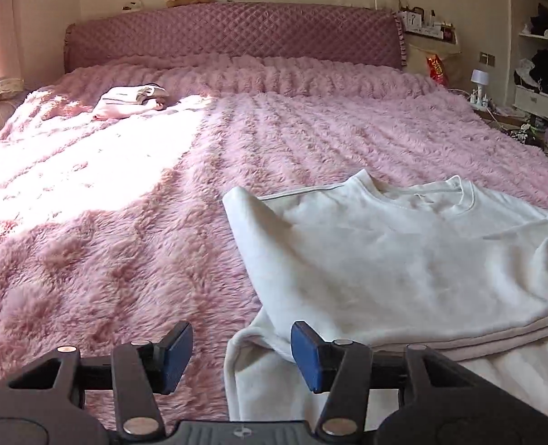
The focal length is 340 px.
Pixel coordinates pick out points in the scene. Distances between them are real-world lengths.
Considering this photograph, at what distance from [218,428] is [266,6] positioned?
212.8 centimetres

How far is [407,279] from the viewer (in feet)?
0.94

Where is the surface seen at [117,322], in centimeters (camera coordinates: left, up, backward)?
(11.9, -7.6, -23.4)

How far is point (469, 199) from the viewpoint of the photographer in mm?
447

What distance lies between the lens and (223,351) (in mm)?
219

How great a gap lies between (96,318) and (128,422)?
8.31 inches

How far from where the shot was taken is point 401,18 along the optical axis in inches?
70.05

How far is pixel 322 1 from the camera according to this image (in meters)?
1.89

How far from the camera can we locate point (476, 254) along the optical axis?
0.32 metres

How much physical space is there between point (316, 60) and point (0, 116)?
1.58 metres

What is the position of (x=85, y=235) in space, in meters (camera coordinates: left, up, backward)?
(0.206, -0.012, -0.334)

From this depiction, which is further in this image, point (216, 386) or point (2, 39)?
point (2, 39)

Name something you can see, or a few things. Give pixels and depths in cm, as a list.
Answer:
- quilted headboard (239, 31): 172.2 cm
- pink fluffy bed cover (58, 235): 32.8 cm
- white sweatshirt (411, 258): 31.7 cm
- folded pink garment (130, 99): 110.5 cm

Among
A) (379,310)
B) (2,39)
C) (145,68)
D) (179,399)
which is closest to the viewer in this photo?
(179,399)

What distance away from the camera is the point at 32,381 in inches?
2.60

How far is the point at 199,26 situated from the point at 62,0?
931mm

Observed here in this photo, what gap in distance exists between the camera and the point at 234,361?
0.687ft

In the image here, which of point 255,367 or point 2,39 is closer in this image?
point 255,367
